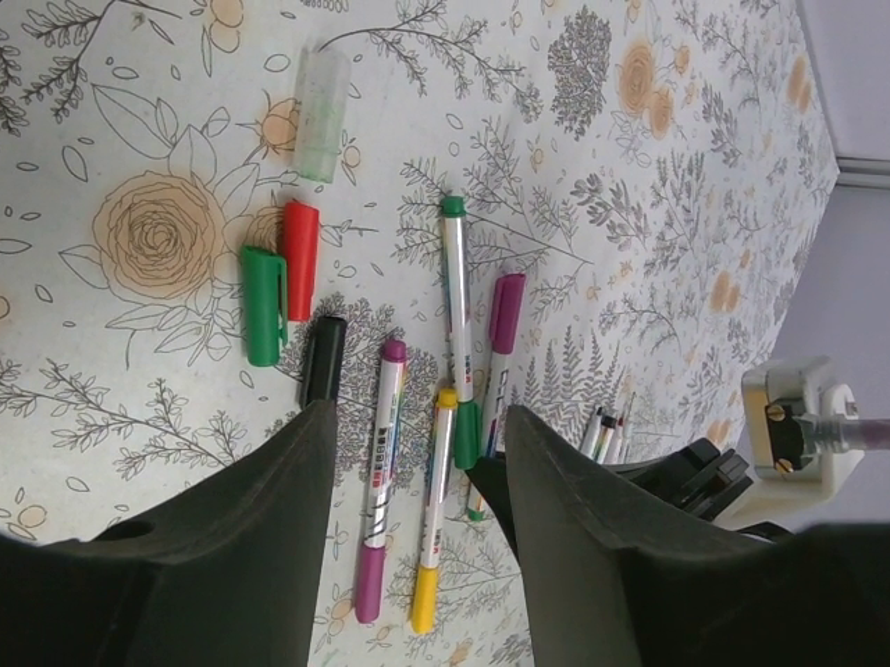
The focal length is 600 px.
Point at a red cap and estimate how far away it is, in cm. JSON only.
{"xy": [301, 216], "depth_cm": 20.4}
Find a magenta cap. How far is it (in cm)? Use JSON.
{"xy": [509, 285], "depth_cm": 30.1}
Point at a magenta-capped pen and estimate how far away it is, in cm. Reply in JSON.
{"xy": [391, 389], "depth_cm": 25.9}
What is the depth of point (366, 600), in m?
0.286
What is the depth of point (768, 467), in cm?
21.4
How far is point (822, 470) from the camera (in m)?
0.203
